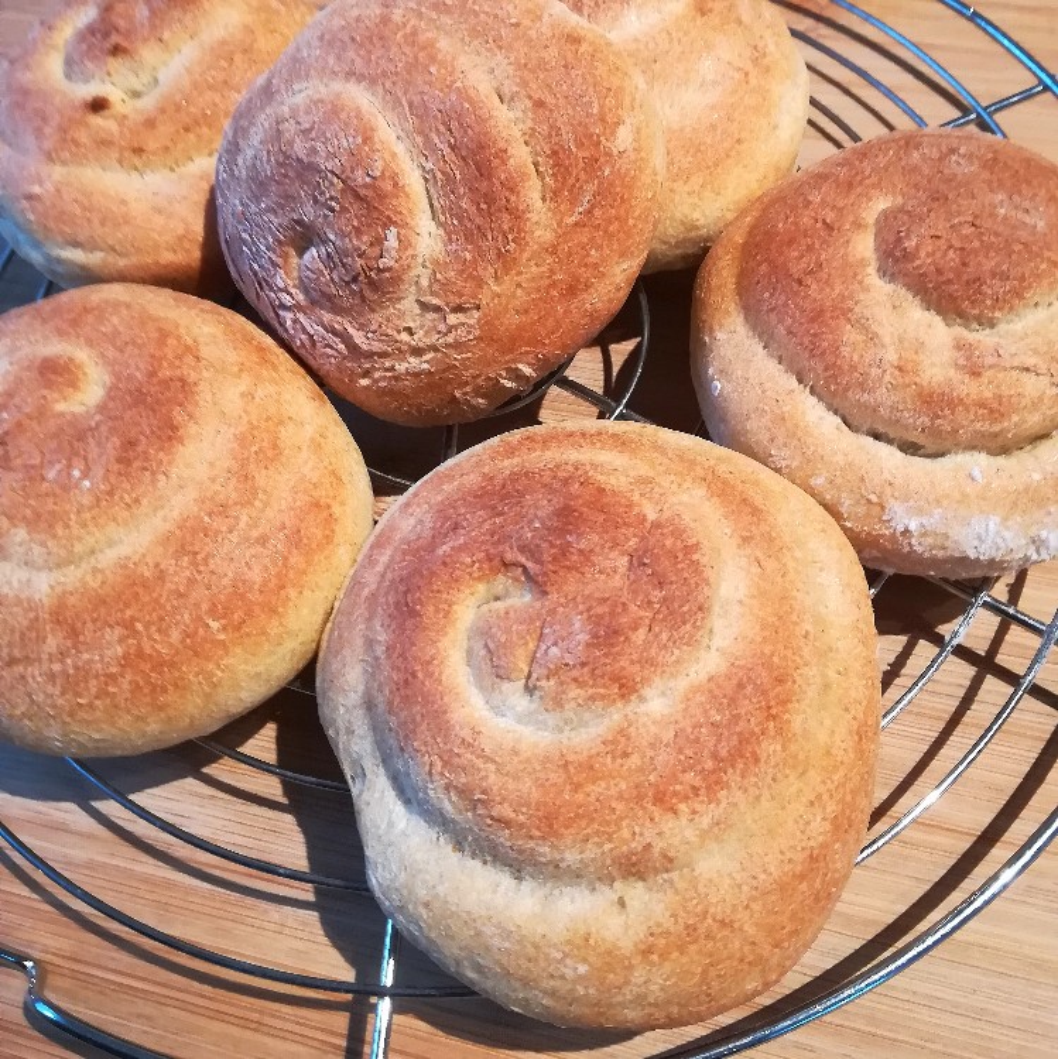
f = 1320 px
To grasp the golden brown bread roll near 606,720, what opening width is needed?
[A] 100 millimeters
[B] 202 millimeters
A
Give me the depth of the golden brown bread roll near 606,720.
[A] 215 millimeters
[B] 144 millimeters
A
